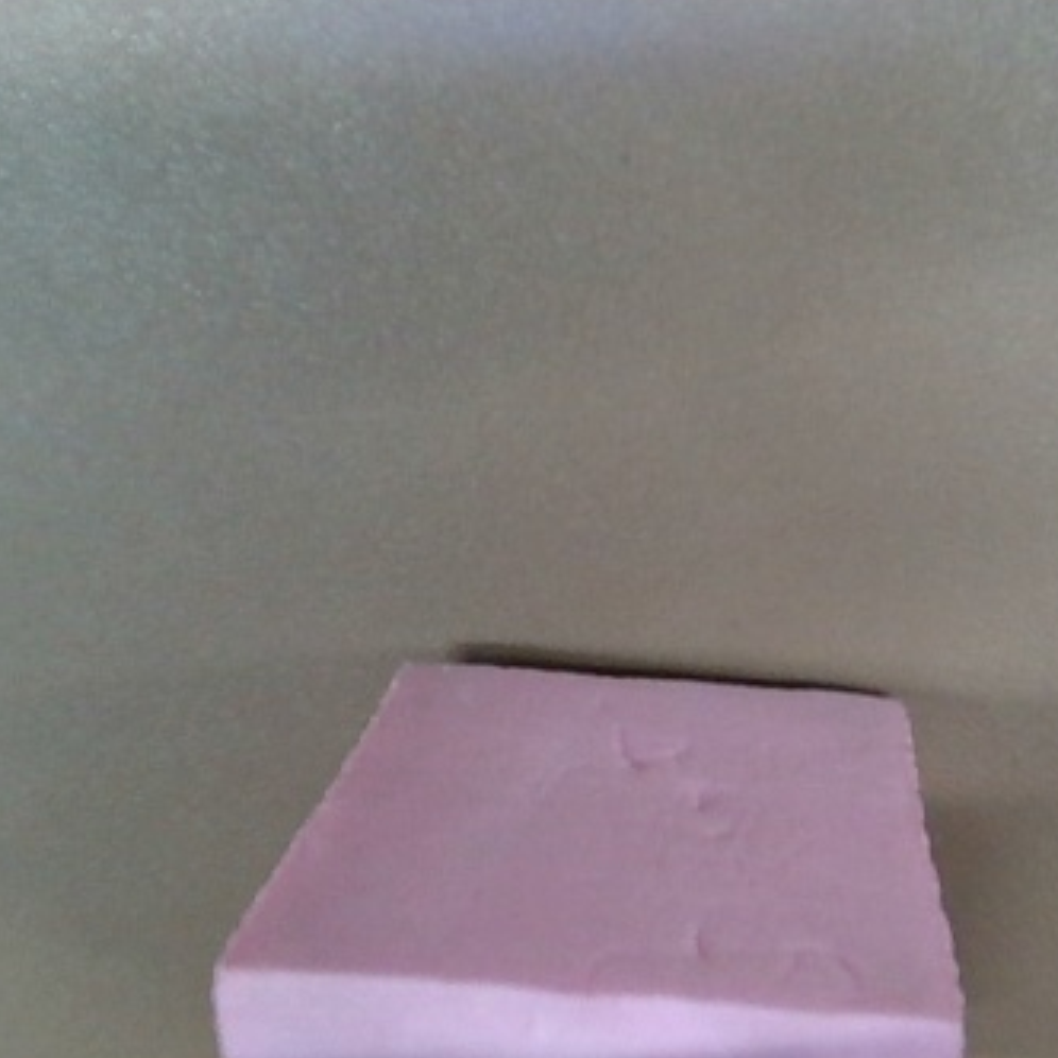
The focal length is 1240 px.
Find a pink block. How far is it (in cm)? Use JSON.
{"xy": [587, 992], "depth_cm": 9.6}
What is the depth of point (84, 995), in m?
0.19
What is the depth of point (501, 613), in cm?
15.8
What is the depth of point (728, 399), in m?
0.14
